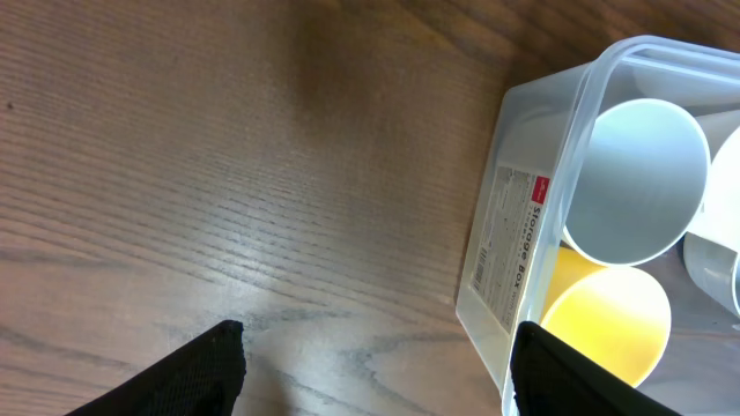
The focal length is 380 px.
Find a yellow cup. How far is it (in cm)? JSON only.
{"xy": [607, 306], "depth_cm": 19.9}
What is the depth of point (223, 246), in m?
0.233
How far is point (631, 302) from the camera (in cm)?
19.1
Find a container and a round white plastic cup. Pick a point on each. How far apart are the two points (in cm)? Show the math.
Container: at (651, 67), depth ≈ 15.3 cm
Round white plastic cup: at (641, 185), depth ≈ 20.1 cm
Difference across the image ≈ 5.5 cm
Depth difference = 20.1 − 15.3 = 4.8 cm
Distance = √(difference across the image² + depth difference²) = √(5.5² + 4.8²) = 7.3 cm
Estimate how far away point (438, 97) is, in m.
0.234
